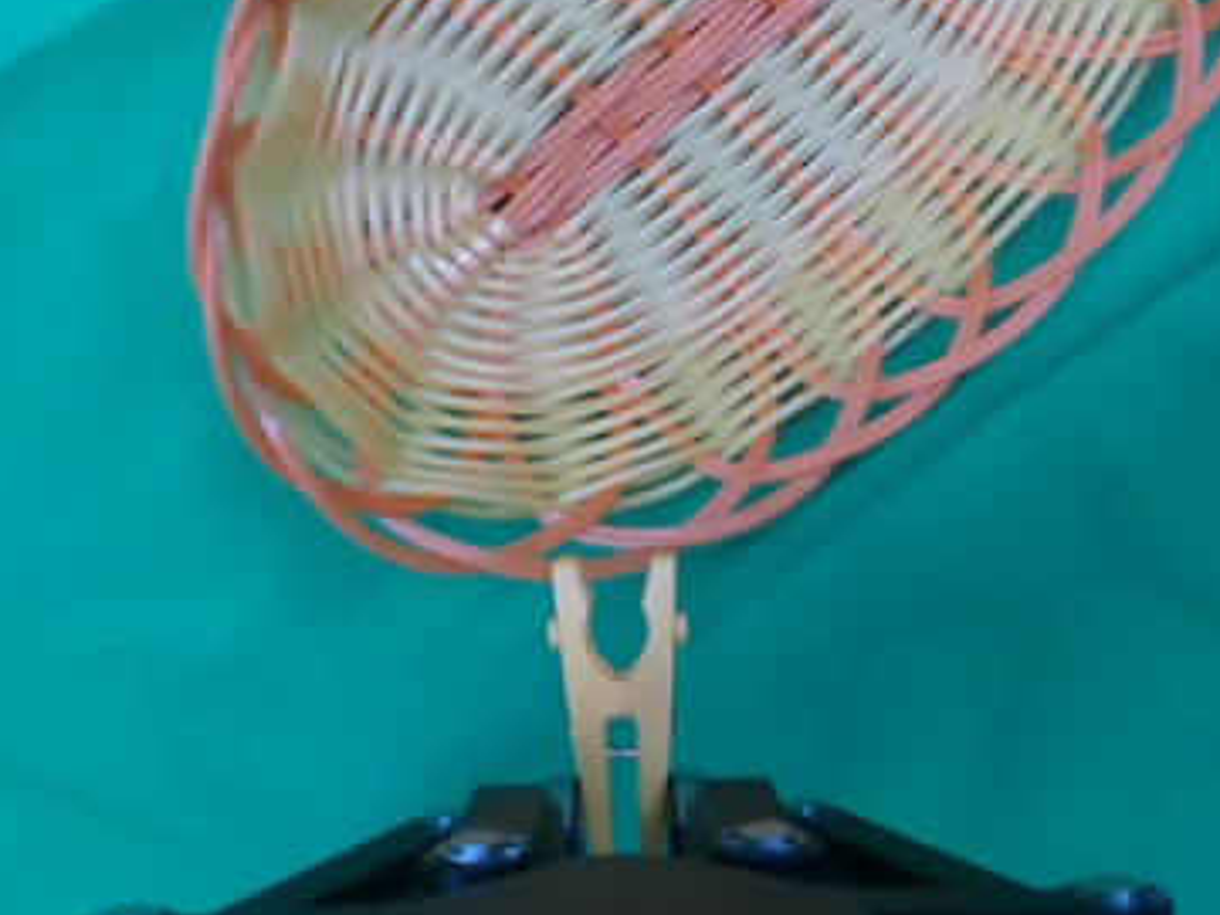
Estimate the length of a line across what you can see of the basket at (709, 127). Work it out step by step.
Real span ≈ 17.6 cm
Opposite edges: (194, 183), (1160, 183)
Apparent span = 1160 − 194 = 966 px
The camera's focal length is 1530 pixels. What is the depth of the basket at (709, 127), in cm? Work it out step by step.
Distance = focal length × real span ÷ apparent span = 1530 × 17.6 ÷ 966 = 27.9 cm
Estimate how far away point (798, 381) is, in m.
0.30
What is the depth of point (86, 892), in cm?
31.0
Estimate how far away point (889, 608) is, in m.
0.35
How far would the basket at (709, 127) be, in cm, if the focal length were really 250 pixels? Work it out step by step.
Distance = focal length × real span ÷ apparent span = 250 × 17.6 ÷ 966 = 4.6 cm
